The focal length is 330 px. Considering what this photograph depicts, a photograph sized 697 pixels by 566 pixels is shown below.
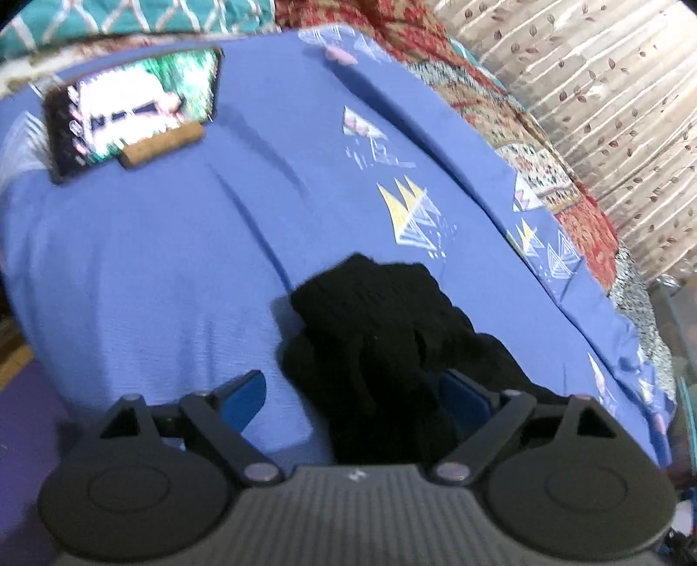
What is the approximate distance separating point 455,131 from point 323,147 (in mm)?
334

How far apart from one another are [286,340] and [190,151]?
174mm

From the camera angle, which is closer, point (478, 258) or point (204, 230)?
point (204, 230)

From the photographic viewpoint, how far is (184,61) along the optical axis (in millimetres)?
175

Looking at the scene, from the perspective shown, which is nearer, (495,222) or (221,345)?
(221,345)

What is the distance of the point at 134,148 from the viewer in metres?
0.181

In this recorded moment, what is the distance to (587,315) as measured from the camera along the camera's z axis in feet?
1.731

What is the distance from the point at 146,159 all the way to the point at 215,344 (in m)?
0.159

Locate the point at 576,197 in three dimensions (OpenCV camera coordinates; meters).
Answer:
(0.598, -0.278, 0.701)

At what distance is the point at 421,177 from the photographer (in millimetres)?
422

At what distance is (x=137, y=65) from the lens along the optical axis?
145mm

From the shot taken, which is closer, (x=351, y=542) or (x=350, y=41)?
(x=351, y=542)

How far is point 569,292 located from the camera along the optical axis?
0.525 meters

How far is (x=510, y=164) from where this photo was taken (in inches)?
21.62

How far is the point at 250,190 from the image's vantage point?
223 mm

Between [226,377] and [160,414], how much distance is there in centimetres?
7.1

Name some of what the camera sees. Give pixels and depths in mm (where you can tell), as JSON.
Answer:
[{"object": "brown block", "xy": [163, 145], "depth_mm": 198}, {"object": "red patterned blanket", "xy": [522, 130]}, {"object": "phone", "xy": [130, 109], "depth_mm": 164}, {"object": "blue bedsheet", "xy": [144, 270], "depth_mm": 149}, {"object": "curtain", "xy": [610, 87]}]

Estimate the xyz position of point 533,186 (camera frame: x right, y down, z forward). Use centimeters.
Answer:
(35.3, -22.5, 54.9)
